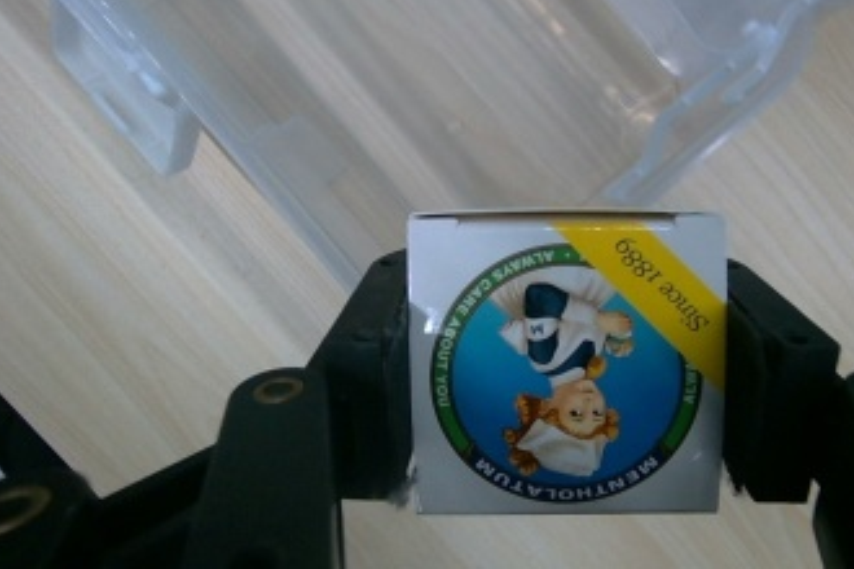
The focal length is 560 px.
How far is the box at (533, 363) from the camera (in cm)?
8.3
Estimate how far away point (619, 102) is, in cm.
29.3
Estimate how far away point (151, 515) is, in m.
0.06
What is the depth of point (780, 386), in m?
0.07
